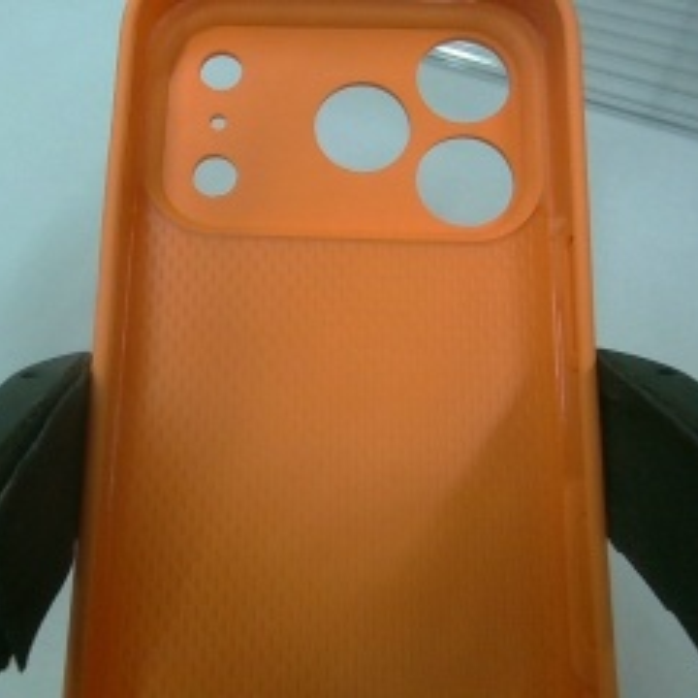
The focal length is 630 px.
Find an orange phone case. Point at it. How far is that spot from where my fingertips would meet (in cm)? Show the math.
Where the fingertips would meet: at (331, 391), depth ≈ 11.4 cm
Orange phone case: at (347, 530), depth ≈ 8.7 cm
Ahead = object depth - fingertip depth = 8.7 - 11.4 = -2.7 cm
Right of the fingertips ≈ 0.0 cm
Down from the fingertips ≈ 1.8 cm
Straight-line distance = sqrt(ahead^2 + right^2 + down^2) = sqrt((-2.7)^2 + 0.0^2 + 1.8^2) = 3.2 cm
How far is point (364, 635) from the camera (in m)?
0.085
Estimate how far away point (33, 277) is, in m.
0.196
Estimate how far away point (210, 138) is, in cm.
9.8
